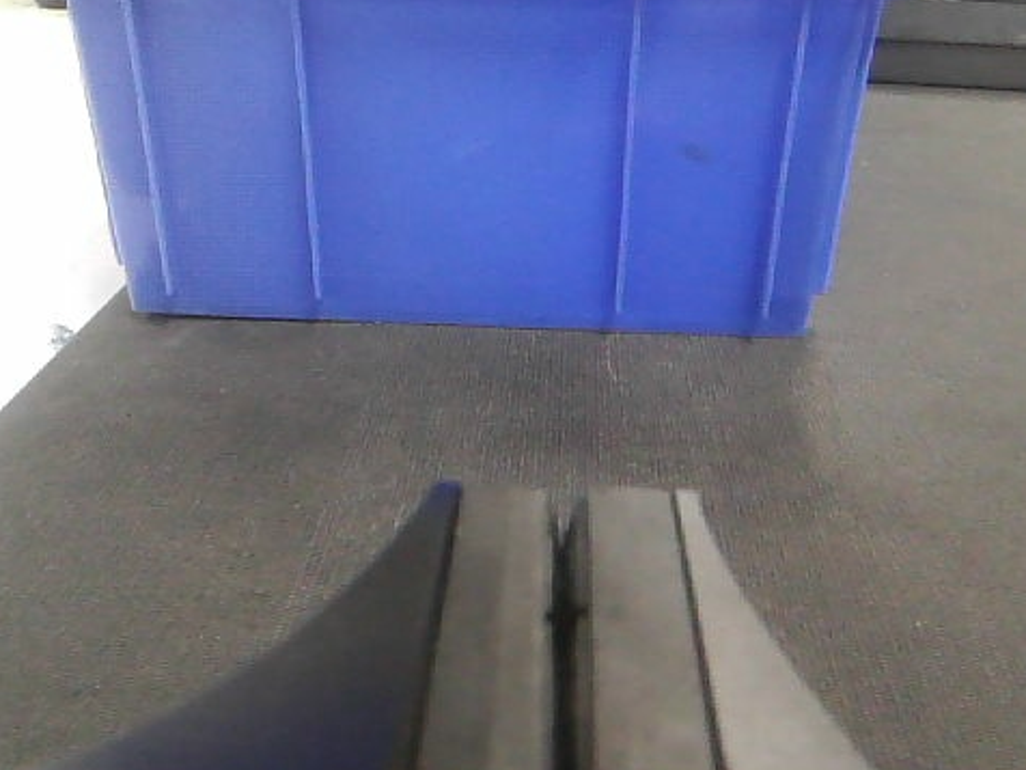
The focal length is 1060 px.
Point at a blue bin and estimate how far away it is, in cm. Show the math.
Position in the image: (470, 100)
Edges: (87, 87), (856, 114)
Apparent span = √((856 − 87)² + (114 − 87)²) = 769 px
Real span ≈ 31.9 cm
Distance from the camera = focal length × real span / apparent span = 1060 × 31.9 / 769 = 44.0 cm
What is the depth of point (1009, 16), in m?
0.985
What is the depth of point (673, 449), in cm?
40.1
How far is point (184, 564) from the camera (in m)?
0.328
